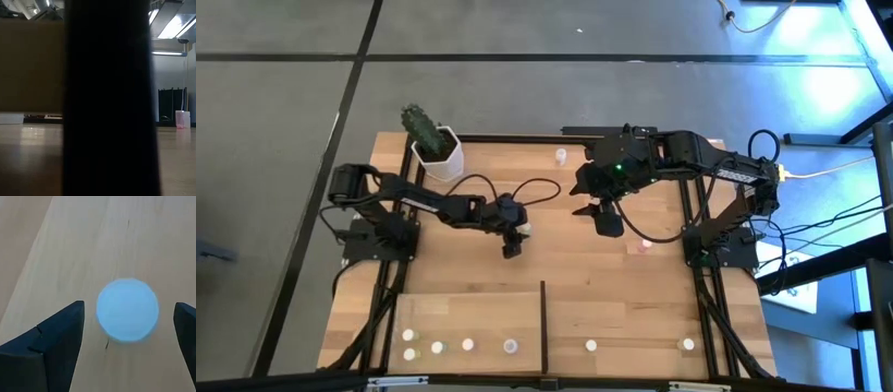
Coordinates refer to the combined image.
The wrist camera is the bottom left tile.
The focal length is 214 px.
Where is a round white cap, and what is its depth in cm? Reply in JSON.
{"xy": [127, 311], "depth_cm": 8.4}
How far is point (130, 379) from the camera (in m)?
0.135
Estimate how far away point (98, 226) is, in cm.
17.3
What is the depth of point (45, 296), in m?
0.153
